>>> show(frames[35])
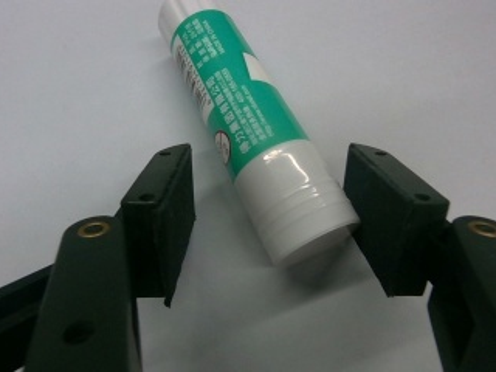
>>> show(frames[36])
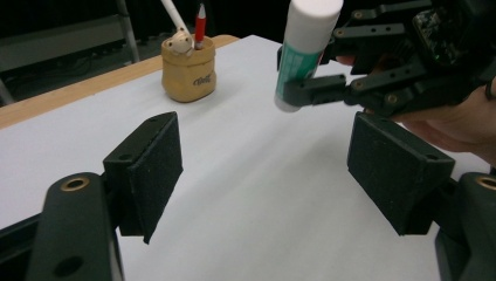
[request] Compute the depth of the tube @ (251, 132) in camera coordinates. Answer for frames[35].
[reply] 9.2 centimeters
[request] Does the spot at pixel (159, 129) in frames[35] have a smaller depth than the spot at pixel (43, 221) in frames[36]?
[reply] Nope
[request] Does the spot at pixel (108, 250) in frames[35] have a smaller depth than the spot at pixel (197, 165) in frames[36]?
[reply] Yep
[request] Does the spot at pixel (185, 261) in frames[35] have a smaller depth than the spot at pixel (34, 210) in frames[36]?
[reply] Yep
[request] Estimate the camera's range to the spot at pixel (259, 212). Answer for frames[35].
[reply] 9.0 centimeters
